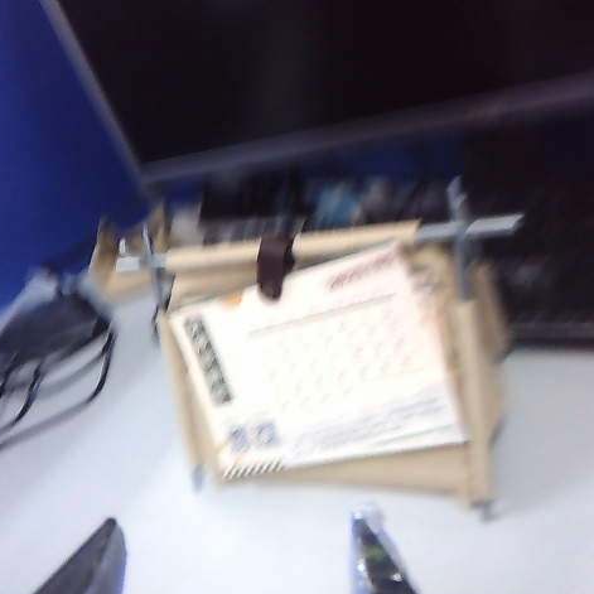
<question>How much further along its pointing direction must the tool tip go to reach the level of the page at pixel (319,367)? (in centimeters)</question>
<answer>19.9 cm</answer>
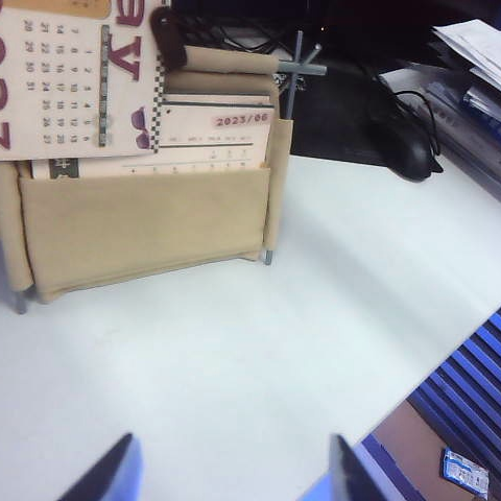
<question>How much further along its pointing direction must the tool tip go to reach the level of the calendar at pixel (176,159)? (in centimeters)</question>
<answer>24.9 cm</answer>
